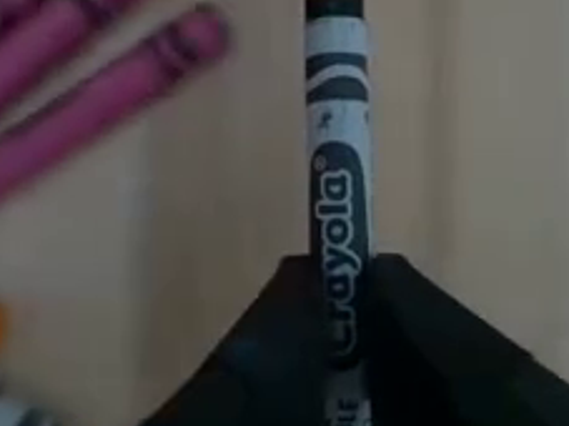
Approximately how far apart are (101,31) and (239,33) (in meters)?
0.024

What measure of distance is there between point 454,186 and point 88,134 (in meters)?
0.063

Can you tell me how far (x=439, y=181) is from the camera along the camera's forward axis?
143mm

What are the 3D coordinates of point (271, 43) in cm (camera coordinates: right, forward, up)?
(-0.2, 14.2, 3.0)

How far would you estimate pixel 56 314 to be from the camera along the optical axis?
0.138 meters

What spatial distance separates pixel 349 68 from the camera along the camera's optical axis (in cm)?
10.6

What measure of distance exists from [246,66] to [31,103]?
3.7 cm

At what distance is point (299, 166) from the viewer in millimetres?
141

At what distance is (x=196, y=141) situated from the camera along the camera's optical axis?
140 millimetres

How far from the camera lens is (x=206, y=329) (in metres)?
0.140

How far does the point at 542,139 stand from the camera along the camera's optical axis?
0.476 feet

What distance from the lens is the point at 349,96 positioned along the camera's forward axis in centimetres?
10.6

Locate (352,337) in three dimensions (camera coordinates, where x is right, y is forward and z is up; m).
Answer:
(0.008, 0.101, -0.015)

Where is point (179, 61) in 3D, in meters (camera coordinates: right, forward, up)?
(-0.018, 0.134, 0.025)

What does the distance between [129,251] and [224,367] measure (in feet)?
0.217

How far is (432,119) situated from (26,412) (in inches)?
3.31

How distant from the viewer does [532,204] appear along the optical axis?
14.5 centimetres

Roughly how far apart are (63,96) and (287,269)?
54 mm
